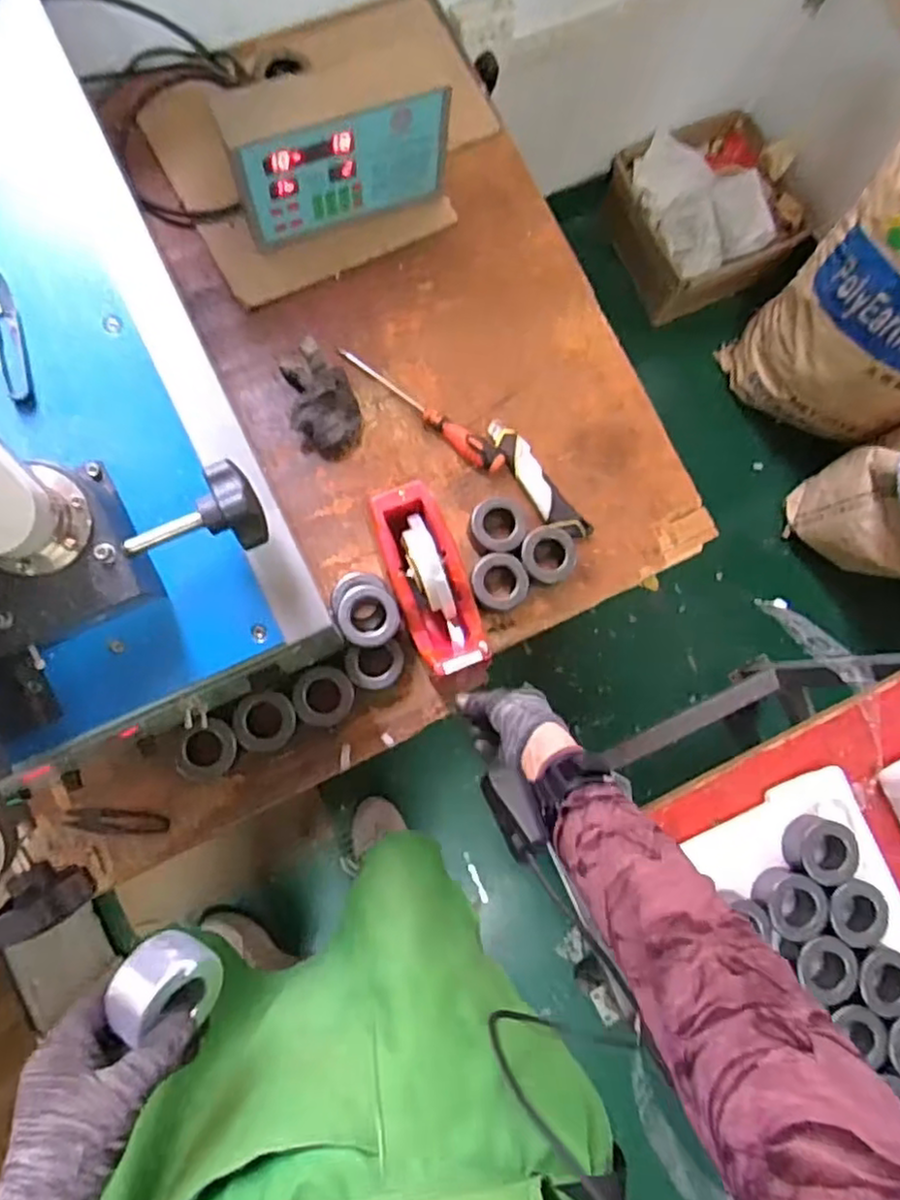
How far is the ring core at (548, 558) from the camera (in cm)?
74.9
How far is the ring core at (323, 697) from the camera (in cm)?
70.7
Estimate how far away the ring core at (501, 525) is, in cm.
74.2
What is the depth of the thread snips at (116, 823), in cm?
68.0
